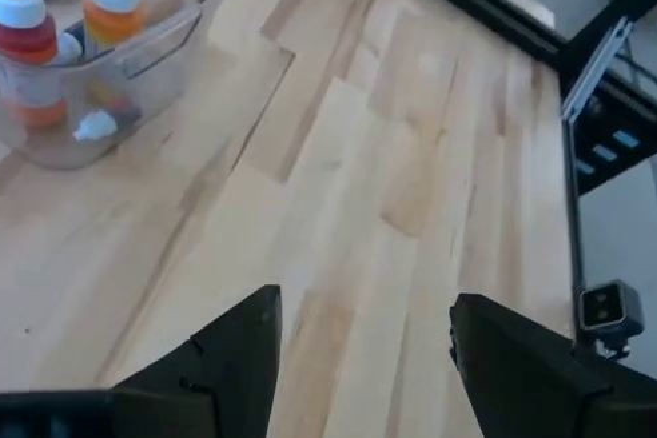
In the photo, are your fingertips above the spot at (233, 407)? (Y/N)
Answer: Y
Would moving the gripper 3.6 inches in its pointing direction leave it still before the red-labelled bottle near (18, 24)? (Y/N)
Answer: Y
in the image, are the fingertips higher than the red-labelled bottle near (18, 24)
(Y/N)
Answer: N
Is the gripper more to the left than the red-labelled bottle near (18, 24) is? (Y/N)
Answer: N
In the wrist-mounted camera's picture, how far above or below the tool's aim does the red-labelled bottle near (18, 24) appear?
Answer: Up by 3.2 inches
